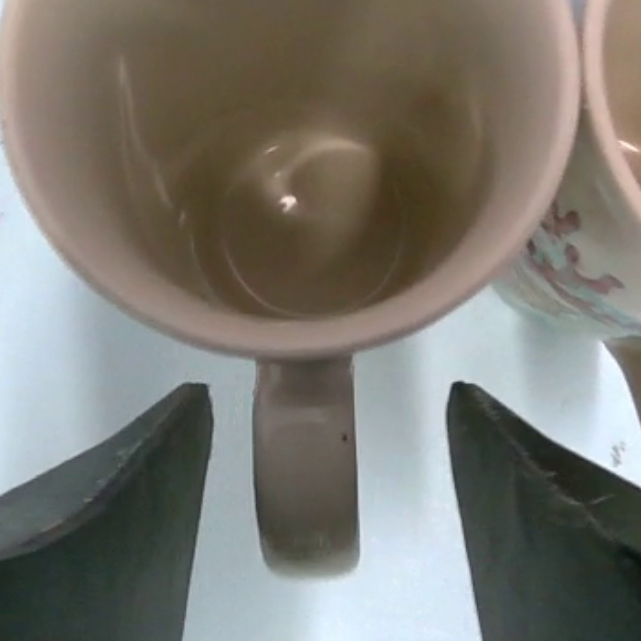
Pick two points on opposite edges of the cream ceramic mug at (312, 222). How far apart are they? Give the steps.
Physical size ≈ 7.4 cm
Opposite edges: (39, 222), (535, 222)
Size in the image = 535 − 39 = 496 px
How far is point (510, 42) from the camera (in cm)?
12.0
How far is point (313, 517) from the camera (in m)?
0.125
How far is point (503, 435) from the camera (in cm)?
11.1
